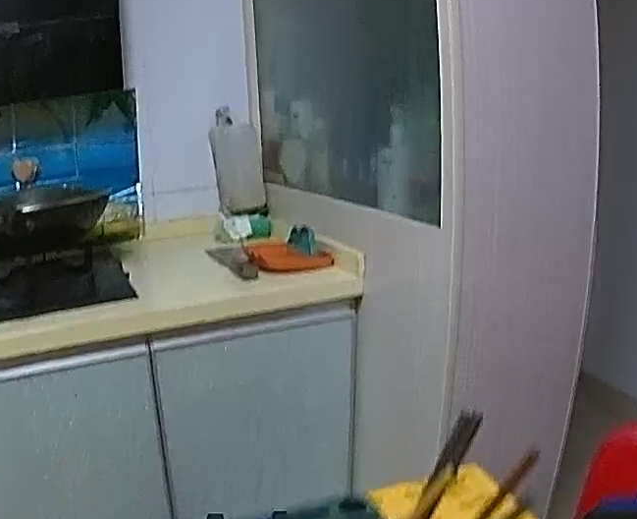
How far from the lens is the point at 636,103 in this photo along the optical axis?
1980 millimetres

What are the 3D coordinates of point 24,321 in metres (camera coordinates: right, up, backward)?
(-0.478, -0.088, -0.904)

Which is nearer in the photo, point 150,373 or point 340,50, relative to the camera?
point 150,373

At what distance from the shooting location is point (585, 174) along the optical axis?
0.93 m

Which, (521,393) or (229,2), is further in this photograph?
(229,2)

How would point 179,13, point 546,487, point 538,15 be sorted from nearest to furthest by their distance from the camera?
point 538,15
point 546,487
point 179,13

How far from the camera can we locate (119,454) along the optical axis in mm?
969

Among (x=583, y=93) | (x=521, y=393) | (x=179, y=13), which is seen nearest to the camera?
(x=583, y=93)

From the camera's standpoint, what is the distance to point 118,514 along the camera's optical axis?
0.99 metres

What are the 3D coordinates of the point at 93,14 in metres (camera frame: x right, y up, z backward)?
(-0.465, 0.561, -1.195)

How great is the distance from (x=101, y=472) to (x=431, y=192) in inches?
28.38

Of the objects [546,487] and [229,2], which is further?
[229,2]

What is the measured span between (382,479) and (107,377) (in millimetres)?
547

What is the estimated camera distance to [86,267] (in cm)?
116.1

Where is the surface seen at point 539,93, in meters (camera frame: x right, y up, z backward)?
(0.336, 0.261, -0.859)

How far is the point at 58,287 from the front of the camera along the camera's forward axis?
1071mm

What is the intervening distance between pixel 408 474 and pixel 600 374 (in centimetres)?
163.5

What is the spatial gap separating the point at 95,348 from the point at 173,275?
257mm

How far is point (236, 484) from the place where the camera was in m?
1.09

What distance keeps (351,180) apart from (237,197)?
0.41 metres

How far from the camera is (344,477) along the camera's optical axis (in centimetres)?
119.8

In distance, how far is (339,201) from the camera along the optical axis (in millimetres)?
1180

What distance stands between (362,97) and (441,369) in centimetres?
48.4
